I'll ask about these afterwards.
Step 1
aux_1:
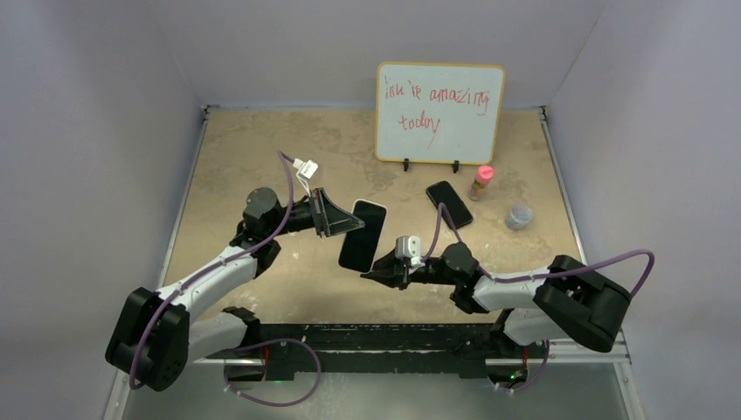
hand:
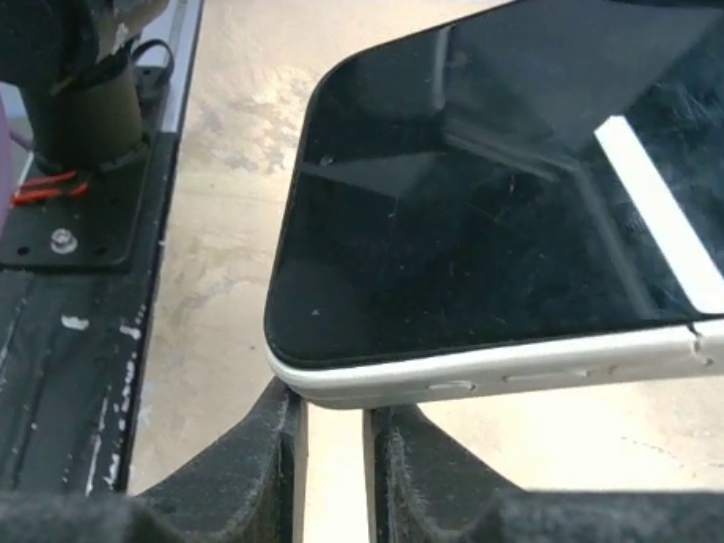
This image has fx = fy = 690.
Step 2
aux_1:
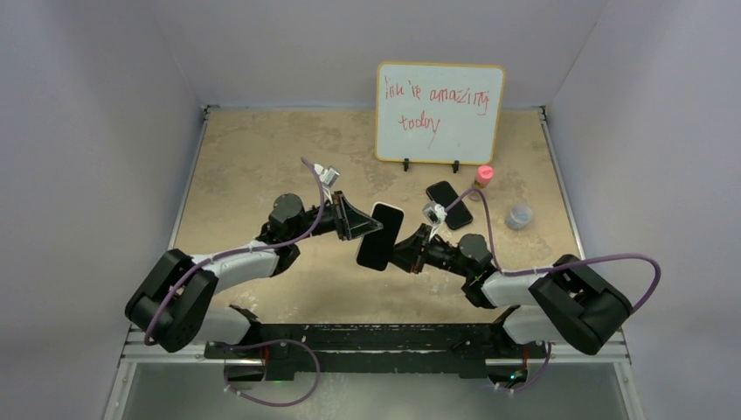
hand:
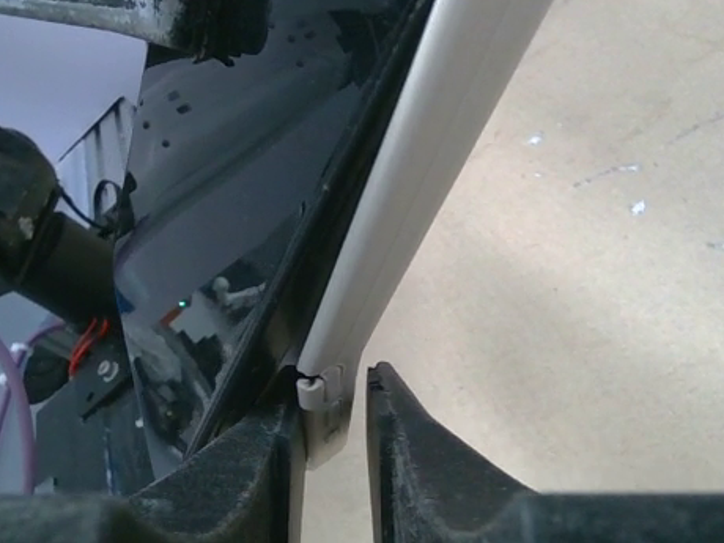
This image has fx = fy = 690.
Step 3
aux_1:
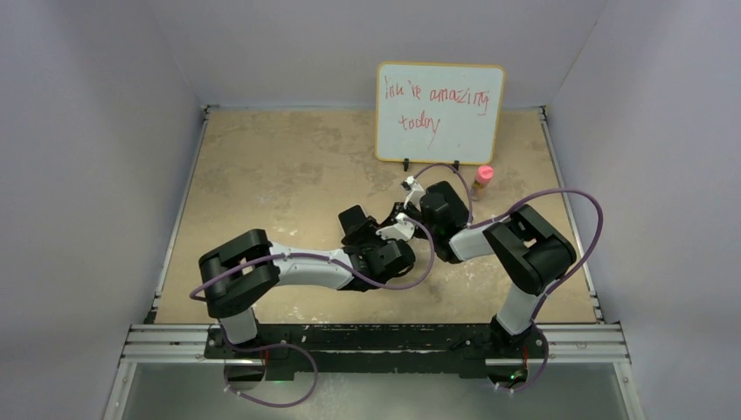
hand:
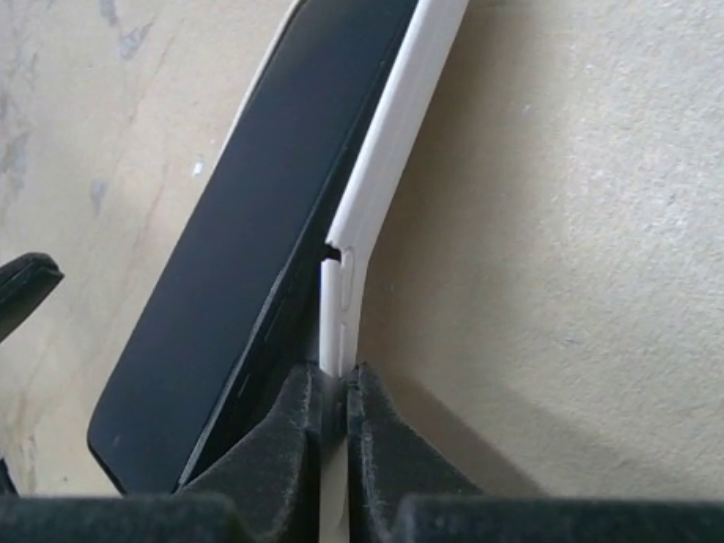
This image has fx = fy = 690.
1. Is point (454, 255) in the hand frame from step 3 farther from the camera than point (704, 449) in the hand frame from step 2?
No.
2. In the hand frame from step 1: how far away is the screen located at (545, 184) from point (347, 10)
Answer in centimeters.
53.7
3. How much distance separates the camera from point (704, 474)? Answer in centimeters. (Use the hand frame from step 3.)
12.8
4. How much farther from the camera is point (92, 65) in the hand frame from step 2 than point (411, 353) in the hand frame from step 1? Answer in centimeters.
57.7
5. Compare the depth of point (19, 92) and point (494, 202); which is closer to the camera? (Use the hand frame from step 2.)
point (494, 202)
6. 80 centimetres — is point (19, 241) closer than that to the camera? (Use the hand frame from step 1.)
Yes.
